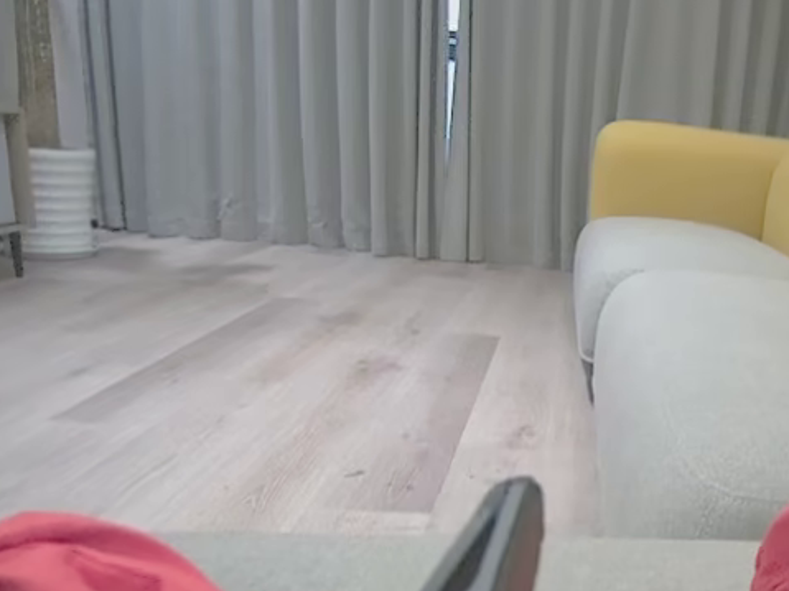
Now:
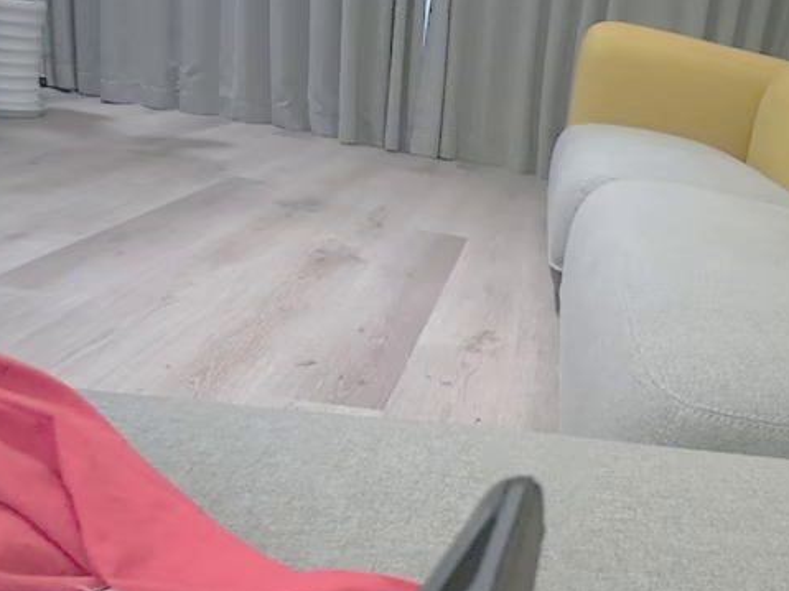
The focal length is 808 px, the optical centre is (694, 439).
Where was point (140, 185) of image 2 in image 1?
[190, 313]
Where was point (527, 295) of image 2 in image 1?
[561, 387]
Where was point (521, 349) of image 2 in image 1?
[559, 442]
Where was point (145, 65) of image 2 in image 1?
[188, 199]
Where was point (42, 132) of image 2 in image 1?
[95, 271]
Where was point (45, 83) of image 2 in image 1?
[96, 224]
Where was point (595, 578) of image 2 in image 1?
out of view
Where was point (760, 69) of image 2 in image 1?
[767, 152]
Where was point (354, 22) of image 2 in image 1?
[381, 142]
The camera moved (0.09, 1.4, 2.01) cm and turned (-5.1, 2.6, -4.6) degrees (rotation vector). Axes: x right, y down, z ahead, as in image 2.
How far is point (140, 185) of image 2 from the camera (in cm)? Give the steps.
Match in image 1: (190, 313)
Lens distortion: too large to triangulate
Estimated depth ≈ 205.1 cm
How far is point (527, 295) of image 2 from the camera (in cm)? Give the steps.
Match in image 1: (561, 387)
Lens distortion: small
Corrected for the turn = (561, 387) rotated by (5.1, -2.6, 4.6) degrees = (529, 301)
Disparity in y = 301 − 295 = 6 px, too small to triangulate
Estimated depth ≈ 190.3 cm
